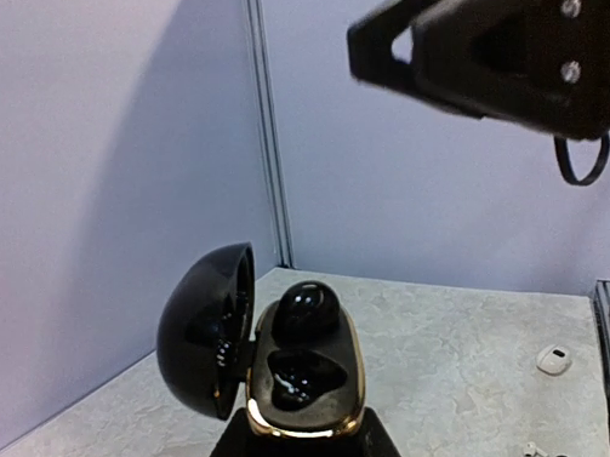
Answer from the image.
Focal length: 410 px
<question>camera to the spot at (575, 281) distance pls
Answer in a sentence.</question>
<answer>From the viewpoint of this photo, the spot at (575, 281) is 70.6 cm away.</answer>
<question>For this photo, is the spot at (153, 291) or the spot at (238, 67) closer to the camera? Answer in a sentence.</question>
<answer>Weighing the spot at (153, 291) against the spot at (238, 67) for camera distance, the nearer is the spot at (153, 291).</answer>
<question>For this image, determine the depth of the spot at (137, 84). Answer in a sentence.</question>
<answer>The spot at (137, 84) has a depth from the camera of 63.7 cm.</answer>
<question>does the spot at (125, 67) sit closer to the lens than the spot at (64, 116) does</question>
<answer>nope</answer>
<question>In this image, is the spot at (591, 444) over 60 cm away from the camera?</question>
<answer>nope</answer>
